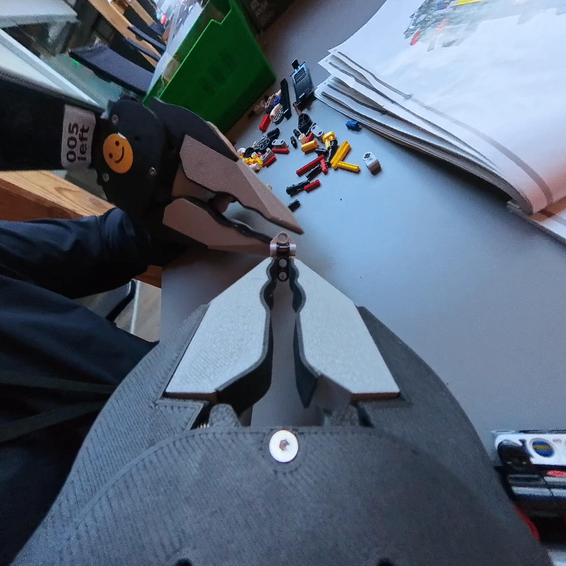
does the camera sit more than 70 mm from pixel column 396, row 137
Options: Yes | No
=> Yes
hey which is further back, pixel column 289, row 416 or pixel column 197, row 325
Options: pixel column 197, row 325 | pixel column 289, row 416
=> pixel column 289, row 416
pixel column 400, row 319 or pixel column 260, row 104 nearer to camera
Options: pixel column 260, row 104 | pixel column 400, row 319
=> pixel column 400, row 319
How far off is pixel column 30, row 70 from pixel column 289, row 416?
Options: 11851 mm | 8196 mm | 3920 mm | 5668 mm
=> 5668 mm
camera to pixel column 30, row 70 distance pls
Options: 3332 mm | 968 mm | 1796 mm
=> 3332 mm
the camera and pixel column 377, row 220 more than 100 mm apart?
Options: Yes | No
=> Yes
Pixel column 260, row 104 is how far from pixel column 396, row 137?
Options: 269 mm | 492 mm
=> 269 mm
